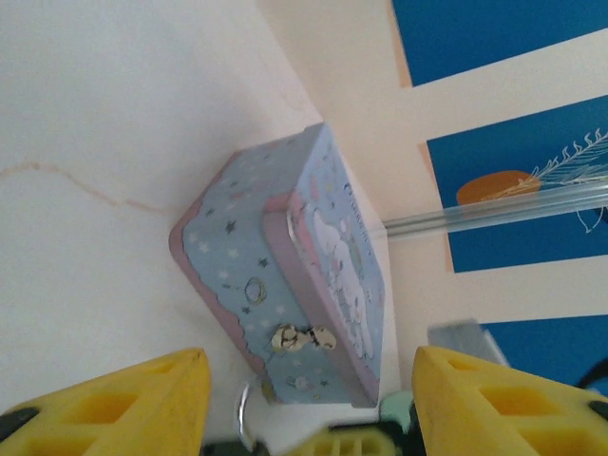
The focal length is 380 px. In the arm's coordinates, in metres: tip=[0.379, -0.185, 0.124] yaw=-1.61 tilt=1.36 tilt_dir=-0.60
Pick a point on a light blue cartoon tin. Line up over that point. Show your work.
Light blue cartoon tin: at (313, 256)
Where the gripper would land: (26, 389)
Error right in the picture ≈ 0.078 m
Error up in the picture ≈ 0.071 m
Picture right, in the arm's axes = (cos(yaw), sin(yaw)) = (cos(-1.61), sin(-1.61)) = (-0.039, -0.999)
Picture up, in the arm's axes = (-sin(yaw), cos(yaw)) = (0.999, -0.039)
Move = error right · picture right + error up · picture up = 0.078 · (-0.039, -0.999) + 0.071 · (0.999, -0.039) = (0.068, -0.081) m
New position = tip + move = (0.379, -0.185) + (0.068, -0.081) = (0.447, -0.266) m
Length of the move = √(0.068² + (-0.081)²) = 0.106 m
Already lined up (within 0.02 m)? 0.106 ≥ 0.02, so no
